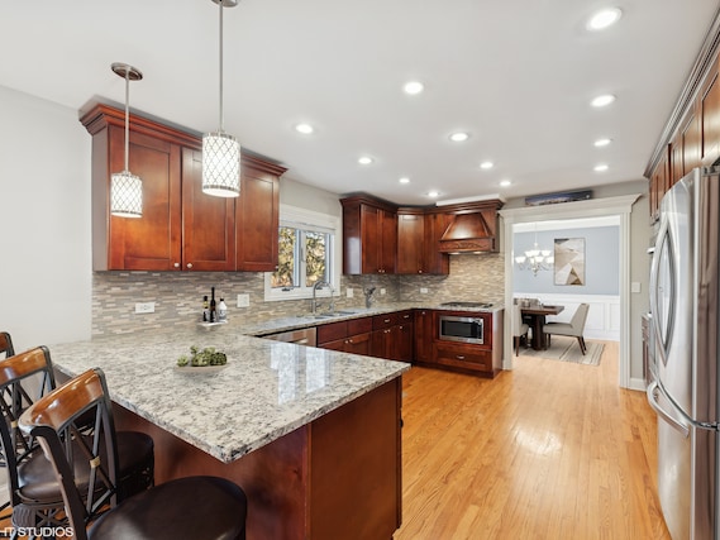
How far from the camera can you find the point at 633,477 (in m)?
2.11

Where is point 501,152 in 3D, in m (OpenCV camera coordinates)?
(1.24, -1.02, 2.90)

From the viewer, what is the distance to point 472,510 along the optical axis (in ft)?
6.14

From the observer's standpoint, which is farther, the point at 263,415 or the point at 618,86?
the point at 618,86

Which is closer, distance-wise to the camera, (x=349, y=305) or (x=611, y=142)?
(x=611, y=142)

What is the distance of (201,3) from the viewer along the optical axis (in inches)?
54.2

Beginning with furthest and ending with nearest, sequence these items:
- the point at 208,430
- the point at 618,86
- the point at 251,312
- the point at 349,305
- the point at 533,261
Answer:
1. the point at 533,261
2. the point at 349,305
3. the point at 251,312
4. the point at 618,86
5. the point at 208,430

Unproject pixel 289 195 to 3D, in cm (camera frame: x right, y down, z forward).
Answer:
(-78, -83, 385)

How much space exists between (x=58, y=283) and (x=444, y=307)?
3866 millimetres

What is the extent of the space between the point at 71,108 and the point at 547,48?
2814 millimetres

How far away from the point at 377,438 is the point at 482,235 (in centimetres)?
361

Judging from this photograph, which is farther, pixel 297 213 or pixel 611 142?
pixel 297 213

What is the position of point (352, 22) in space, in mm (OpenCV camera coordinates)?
(-28, -1050, 1450)

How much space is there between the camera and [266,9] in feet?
4.60

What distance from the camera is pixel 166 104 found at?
221cm

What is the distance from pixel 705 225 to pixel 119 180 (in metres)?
2.71

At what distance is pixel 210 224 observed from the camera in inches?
106

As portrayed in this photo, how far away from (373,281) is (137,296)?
3.13 metres

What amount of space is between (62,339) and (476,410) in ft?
10.7

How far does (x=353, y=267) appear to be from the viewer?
4.46 meters

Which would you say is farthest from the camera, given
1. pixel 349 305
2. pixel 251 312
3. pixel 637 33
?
pixel 349 305

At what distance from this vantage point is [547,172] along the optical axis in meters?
3.42

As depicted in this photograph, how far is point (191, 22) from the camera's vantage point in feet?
4.85
